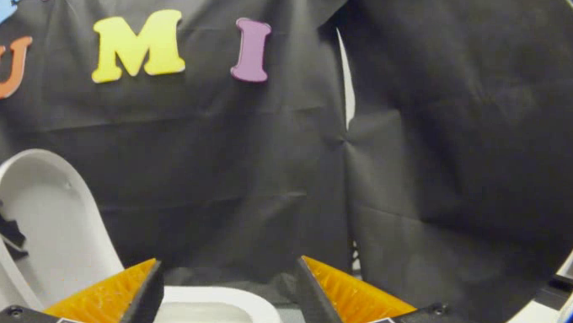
Is point (393, 278) located more distant from the camera compared to point (256, 250)?
[A] Yes
[B] No
[B] No
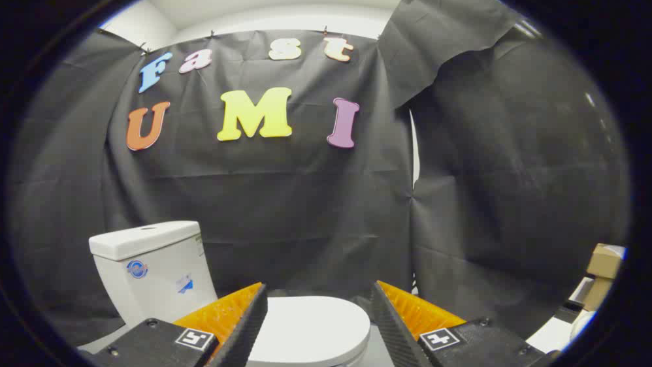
Is point (494, 224) located more distant from the camera compared to point (459, 250)?
[A] No
[B] Yes
[A] No
